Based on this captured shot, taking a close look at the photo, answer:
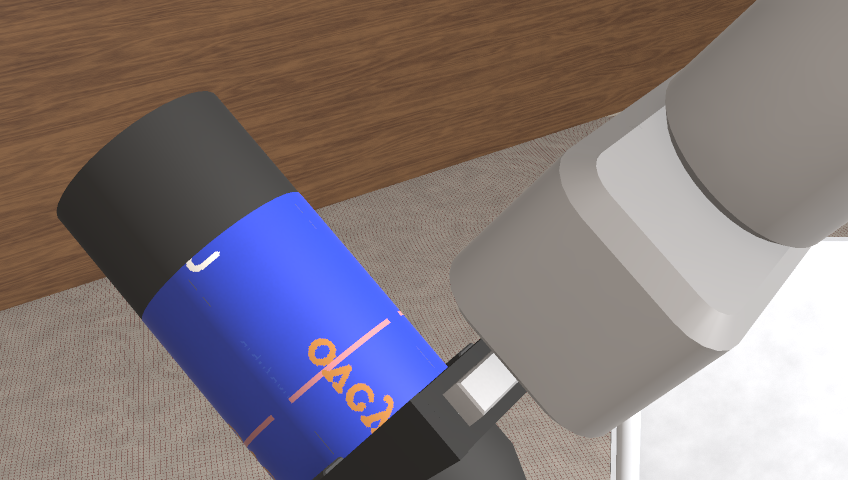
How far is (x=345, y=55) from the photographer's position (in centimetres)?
360.7

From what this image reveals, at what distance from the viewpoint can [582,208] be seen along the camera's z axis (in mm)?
214

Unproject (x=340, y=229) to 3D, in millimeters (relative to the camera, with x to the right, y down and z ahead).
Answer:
(-256, -32, 3546)

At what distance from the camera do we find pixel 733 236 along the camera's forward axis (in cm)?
23.0

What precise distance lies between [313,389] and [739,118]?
144 mm

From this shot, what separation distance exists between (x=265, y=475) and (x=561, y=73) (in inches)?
90.59

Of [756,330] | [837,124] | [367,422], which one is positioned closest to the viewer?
[837,124]

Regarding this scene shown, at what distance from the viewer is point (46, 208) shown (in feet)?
10.301

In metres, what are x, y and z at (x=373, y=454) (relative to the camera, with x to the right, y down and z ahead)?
(-0.011, 0.048, 0.259)

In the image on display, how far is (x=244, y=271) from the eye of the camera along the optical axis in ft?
1.043

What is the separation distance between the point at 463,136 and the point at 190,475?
6.343ft

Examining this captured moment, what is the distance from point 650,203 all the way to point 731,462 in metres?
1.219

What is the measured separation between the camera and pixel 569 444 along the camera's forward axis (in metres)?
2.419

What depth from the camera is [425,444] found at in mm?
237

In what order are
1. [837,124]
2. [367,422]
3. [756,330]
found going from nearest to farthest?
1. [837,124]
2. [367,422]
3. [756,330]

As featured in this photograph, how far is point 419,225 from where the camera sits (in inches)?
139.51

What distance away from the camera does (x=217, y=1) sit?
3.281m

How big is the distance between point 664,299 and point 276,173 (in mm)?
159

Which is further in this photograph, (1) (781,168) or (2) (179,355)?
(2) (179,355)

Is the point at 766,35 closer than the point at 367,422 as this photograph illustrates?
Yes

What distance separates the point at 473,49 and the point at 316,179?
72.7 centimetres

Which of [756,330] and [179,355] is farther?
[756,330]

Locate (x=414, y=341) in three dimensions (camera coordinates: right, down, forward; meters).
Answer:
(-0.003, 0.029, 0.333)
